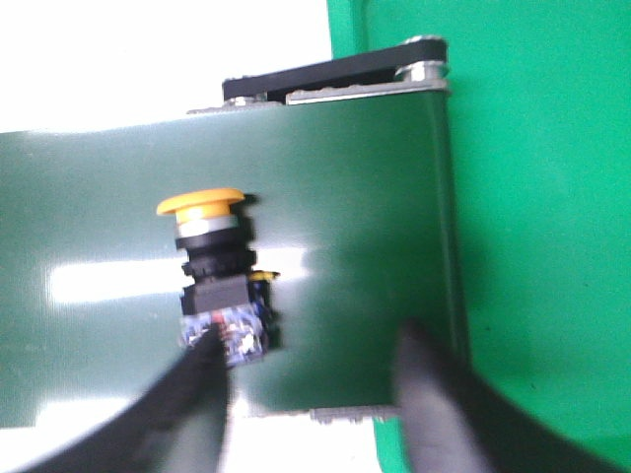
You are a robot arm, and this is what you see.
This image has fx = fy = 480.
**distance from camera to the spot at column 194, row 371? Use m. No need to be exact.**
0.10

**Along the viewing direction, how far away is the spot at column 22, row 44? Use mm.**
322

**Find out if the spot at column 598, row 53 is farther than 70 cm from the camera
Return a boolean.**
false

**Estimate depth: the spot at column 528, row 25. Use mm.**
302

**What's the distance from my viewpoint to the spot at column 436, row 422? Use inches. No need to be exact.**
4

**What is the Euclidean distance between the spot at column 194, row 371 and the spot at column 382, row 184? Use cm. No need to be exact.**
15

